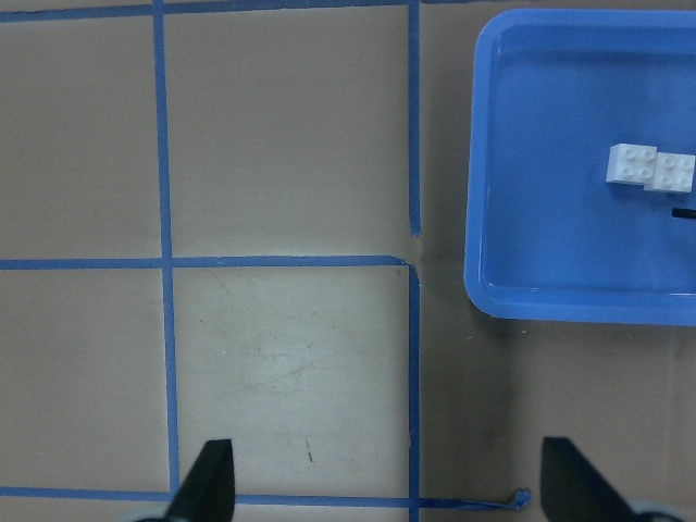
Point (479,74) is 3.2 cm above the tabletop.
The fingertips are 32.6 cm off the tabletop.
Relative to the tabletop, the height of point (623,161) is 2.1 cm.
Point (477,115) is 3.3 cm above the tabletop.
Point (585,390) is 0.0 cm above the tabletop.
